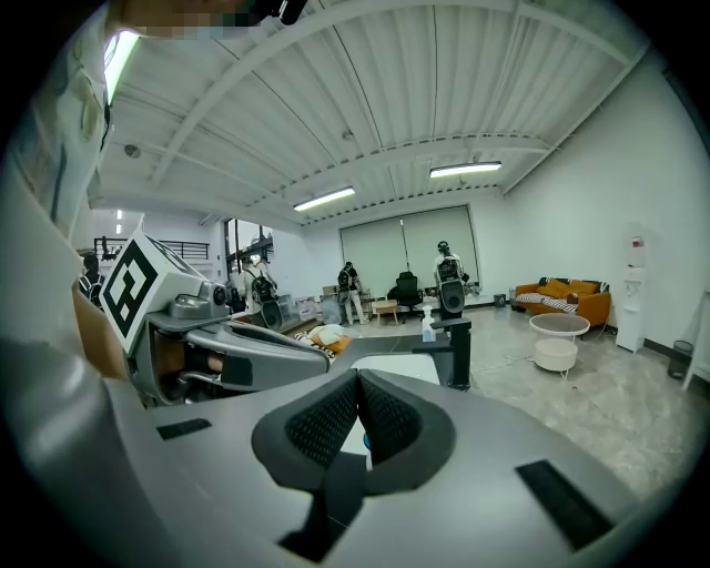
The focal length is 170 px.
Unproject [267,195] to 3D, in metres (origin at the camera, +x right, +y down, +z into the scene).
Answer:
(-1.798, -1.799, 2.842)

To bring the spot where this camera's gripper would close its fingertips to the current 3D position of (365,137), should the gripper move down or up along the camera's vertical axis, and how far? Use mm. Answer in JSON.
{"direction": "up", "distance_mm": 2080}

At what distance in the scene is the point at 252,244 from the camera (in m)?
5.017

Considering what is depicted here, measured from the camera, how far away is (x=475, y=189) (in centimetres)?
341.1

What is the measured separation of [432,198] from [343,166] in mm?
2530

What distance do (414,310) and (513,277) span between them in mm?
2632

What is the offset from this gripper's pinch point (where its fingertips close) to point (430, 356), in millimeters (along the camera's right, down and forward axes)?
(284, 217, 488)

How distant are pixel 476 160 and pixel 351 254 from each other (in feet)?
11.861

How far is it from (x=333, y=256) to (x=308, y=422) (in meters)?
4.742

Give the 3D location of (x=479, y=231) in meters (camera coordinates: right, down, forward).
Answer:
(2.960, -1.368, 3.504)

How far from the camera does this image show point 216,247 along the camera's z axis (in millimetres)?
5026

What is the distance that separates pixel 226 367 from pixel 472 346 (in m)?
2.597

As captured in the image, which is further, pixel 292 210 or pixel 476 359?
pixel 292 210

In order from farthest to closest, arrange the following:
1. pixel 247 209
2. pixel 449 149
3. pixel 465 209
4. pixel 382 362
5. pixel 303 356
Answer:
pixel 465 209, pixel 247 209, pixel 449 149, pixel 382 362, pixel 303 356

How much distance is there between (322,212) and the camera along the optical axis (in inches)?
164.75

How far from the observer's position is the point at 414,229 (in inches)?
160.51

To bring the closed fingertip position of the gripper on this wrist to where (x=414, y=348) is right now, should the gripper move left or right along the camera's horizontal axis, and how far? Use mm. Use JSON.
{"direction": "right", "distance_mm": 152}

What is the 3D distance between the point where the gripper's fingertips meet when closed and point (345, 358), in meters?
0.634

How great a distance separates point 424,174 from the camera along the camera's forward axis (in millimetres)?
2857

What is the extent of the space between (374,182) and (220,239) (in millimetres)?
5877

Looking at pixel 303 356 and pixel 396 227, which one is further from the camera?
pixel 396 227

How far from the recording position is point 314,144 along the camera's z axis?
1842mm

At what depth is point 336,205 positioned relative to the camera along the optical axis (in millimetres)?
3932

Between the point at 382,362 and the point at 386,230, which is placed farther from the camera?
the point at 386,230

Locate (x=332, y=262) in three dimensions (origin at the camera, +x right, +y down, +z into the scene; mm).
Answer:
(-760, -695, 4689)

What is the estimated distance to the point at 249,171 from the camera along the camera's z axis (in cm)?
201.1

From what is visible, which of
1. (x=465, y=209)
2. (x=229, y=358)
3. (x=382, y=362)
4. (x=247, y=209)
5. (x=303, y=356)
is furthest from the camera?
(x=465, y=209)
